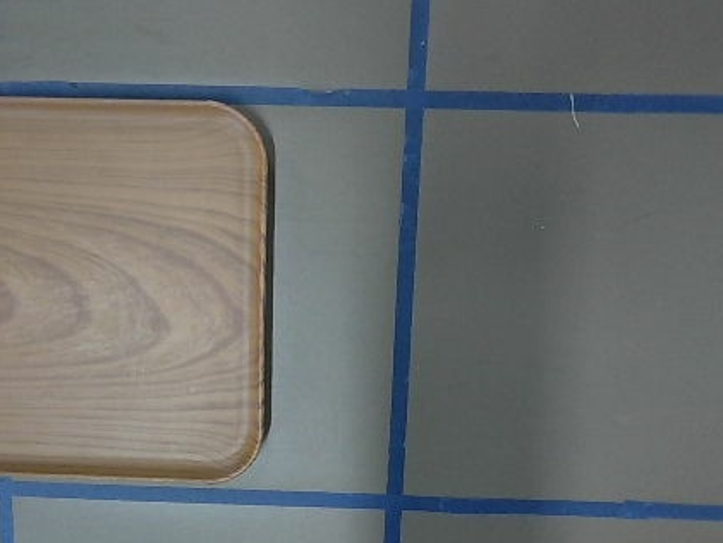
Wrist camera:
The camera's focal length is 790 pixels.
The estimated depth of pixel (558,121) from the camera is 45.3 centimeters.
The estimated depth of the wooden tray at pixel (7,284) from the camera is 45.4 centimeters.
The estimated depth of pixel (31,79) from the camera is 43.8 centimeters.
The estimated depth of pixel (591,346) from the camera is 47.4 centimeters.
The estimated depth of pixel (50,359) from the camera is 46.3 centimeters.
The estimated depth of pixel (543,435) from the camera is 48.2 centimeters.
